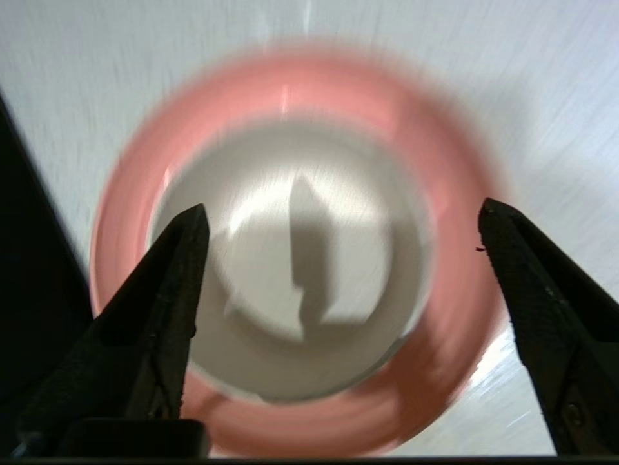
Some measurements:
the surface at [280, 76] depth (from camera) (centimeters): 20.9
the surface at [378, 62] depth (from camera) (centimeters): 21.9
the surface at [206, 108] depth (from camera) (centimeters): 20.8
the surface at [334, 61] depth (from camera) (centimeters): 20.7
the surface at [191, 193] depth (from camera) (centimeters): 18.6
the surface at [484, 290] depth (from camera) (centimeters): 18.3
